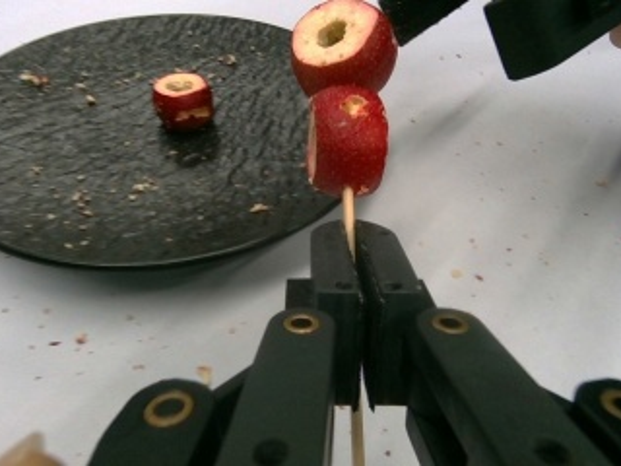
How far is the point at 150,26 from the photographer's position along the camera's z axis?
0.871 ft

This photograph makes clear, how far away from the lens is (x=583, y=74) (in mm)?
307

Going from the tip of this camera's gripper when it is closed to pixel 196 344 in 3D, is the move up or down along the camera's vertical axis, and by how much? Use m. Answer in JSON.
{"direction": "down", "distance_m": 0.032}

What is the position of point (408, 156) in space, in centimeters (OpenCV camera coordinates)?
(5.3, -4.2, 23.0)

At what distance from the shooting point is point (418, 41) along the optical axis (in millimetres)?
326

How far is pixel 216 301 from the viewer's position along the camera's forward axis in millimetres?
160

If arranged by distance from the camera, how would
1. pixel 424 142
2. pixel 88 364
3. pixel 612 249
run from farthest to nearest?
pixel 424 142
pixel 612 249
pixel 88 364

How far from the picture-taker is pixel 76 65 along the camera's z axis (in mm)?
236

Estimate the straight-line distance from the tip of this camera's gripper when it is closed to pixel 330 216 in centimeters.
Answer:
8.3

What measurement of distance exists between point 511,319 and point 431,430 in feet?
0.366

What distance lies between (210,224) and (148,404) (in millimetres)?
112

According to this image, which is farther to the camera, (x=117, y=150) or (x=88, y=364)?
(x=117, y=150)

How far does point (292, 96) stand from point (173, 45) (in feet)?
0.290

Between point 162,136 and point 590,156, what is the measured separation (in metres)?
0.237

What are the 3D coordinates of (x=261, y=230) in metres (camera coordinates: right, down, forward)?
(-0.019, -0.001, 0.158)

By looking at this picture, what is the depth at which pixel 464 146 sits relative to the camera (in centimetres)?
23.9

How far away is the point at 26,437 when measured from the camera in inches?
4.89

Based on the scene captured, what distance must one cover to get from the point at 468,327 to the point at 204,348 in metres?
0.104

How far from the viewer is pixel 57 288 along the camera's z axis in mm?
158

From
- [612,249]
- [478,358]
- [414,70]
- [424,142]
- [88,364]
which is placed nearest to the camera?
[478,358]

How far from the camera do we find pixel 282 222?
16.1 cm

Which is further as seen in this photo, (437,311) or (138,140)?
(138,140)

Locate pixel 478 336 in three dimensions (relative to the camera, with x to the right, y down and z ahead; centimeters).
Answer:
(2.6, 1.6, 6.6)

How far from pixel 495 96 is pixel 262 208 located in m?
0.196

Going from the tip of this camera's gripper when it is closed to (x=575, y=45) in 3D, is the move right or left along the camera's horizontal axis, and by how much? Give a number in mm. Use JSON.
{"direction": "right", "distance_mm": 66}

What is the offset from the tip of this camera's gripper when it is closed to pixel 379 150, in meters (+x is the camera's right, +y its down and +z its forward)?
(0.006, -0.025, -0.025)

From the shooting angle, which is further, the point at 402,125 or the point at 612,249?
the point at 402,125
